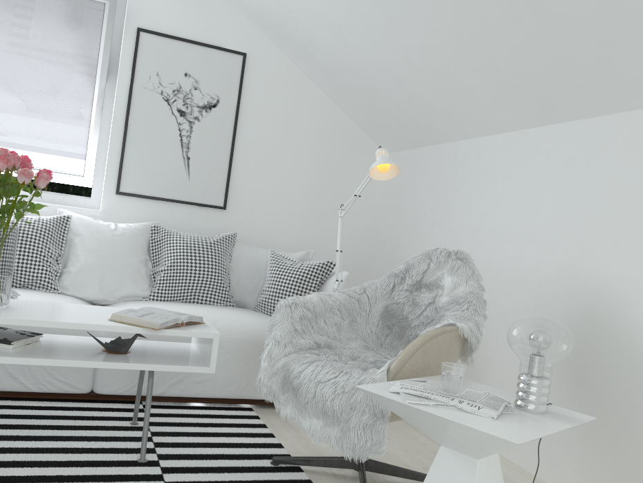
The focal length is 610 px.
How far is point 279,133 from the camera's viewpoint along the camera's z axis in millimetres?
4260

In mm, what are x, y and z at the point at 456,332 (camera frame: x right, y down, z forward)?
(490, 331, 2226)

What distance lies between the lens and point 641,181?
2444 millimetres

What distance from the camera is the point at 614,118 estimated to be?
261 centimetres

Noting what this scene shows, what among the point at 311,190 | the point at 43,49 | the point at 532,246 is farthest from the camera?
the point at 311,190

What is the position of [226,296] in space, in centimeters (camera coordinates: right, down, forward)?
(-56, 32, 358)

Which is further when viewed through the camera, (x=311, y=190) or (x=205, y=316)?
(x=311, y=190)

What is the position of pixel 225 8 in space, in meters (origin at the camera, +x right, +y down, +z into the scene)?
(-0.64, -1.56, 4.07)

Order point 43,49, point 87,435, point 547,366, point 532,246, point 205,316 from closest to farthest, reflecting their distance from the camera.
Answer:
point 547,366 → point 87,435 → point 532,246 → point 205,316 → point 43,49

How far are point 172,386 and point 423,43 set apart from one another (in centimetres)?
212

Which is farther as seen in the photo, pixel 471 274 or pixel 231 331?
pixel 231 331

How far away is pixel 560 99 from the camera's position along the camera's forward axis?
2.76 m

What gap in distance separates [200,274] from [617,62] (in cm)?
232

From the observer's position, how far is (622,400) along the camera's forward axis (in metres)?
2.40

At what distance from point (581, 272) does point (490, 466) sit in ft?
4.02

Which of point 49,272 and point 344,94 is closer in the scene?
point 49,272

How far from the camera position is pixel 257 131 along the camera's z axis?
4.20 meters

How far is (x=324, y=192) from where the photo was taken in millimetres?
4408

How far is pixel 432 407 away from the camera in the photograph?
65.6 inches

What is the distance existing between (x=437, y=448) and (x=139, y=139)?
258cm

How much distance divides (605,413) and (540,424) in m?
1.01

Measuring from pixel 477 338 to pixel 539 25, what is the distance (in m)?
1.27

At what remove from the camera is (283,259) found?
3.59 metres
